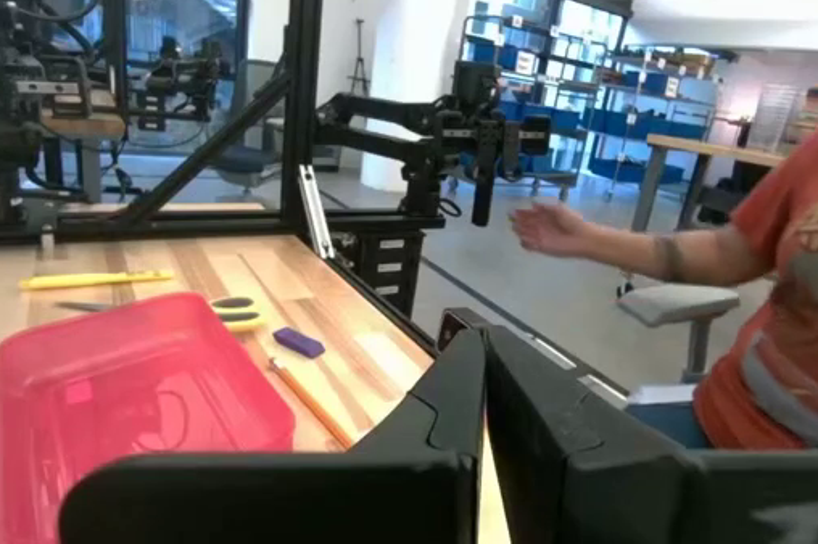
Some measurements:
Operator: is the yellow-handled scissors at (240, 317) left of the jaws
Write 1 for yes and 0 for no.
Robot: 1
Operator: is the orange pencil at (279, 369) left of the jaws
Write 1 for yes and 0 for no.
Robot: 1
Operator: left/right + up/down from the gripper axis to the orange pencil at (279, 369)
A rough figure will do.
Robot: 0.14 metres left; 0.18 metres down
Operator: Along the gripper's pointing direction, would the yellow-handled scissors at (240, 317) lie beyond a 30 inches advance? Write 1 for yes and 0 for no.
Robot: 0
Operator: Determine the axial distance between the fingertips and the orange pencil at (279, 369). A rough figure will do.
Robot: approximately 0.29 metres
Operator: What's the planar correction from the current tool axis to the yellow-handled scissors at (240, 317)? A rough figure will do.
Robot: 0.20 metres left; 0.17 metres down
